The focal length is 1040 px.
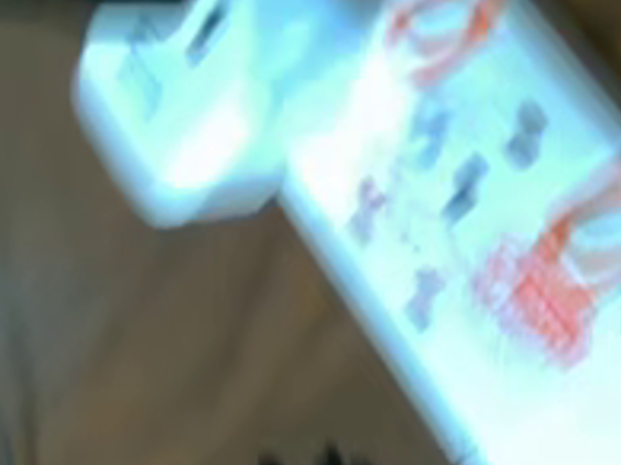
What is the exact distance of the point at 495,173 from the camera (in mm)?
204

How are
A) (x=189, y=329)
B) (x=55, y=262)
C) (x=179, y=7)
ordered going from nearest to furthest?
(x=179, y=7) < (x=189, y=329) < (x=55, y=262)

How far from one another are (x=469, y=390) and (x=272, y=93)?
72 millimetres

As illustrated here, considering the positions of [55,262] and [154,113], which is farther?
[55,262]

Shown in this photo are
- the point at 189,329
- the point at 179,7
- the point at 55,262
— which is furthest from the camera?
the point at 55,262

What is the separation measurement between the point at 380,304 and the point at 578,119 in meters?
0.059

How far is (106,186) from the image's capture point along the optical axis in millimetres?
305

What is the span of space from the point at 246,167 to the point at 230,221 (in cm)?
5.8

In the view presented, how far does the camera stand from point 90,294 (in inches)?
12.37

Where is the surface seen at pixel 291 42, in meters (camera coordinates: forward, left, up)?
(0.198, 0.004, 0.037)

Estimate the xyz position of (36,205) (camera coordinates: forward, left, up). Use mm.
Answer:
(324, 87, 9)

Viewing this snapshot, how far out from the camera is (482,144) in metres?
0.205

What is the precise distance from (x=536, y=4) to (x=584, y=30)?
0.047ft

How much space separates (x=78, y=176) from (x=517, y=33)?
0.514ft

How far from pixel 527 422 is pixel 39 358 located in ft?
0.591

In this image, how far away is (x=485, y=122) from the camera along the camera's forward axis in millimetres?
205

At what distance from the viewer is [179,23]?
0.668 ft

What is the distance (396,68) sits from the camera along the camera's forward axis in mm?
213

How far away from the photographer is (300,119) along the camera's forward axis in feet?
0.722

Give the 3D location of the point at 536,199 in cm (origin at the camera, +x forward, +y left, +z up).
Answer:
(20.0, -4.3, 0.7)

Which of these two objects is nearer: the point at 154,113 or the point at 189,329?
the point at 154,113

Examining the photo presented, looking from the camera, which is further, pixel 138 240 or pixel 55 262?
pixel 55 262

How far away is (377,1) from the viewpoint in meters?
0.212
